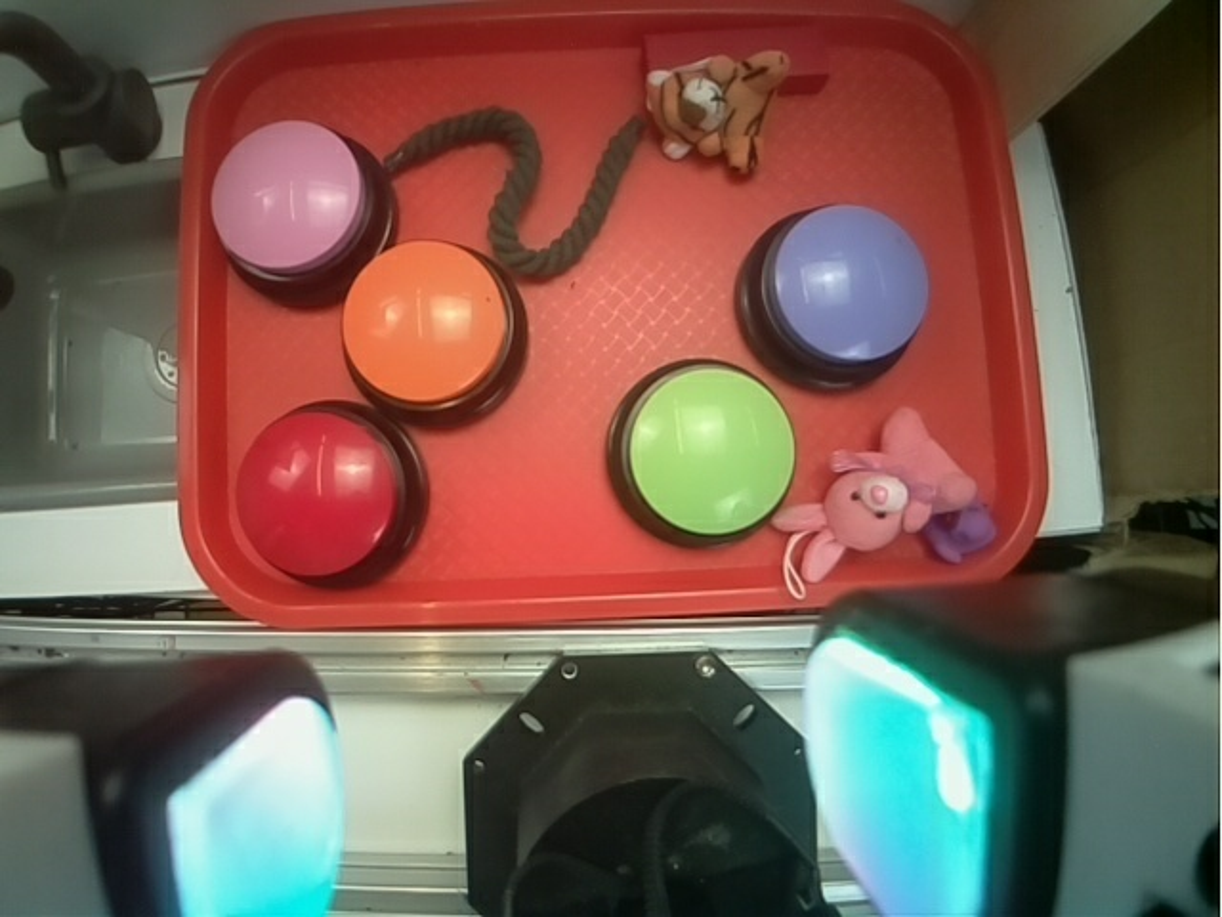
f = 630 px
- Before the grasp: does the orange button @ <430, 325> fit within a 0.03 m grip aperture?
- No.
- Distance of the green button @ <711, 449> relative to the red tray @ <575, 575>? Reply in plain English.
- The real-world distance between the red tray @ <575, 575> and the green button @ <711, 449> is approximately 0.086 m.
- How far into the scene is the orange button @ <430, 325>, counting from the camera? Reply in plain English.
- The distance between the lens and the orange button @ <430, 325> is 0.273 m.
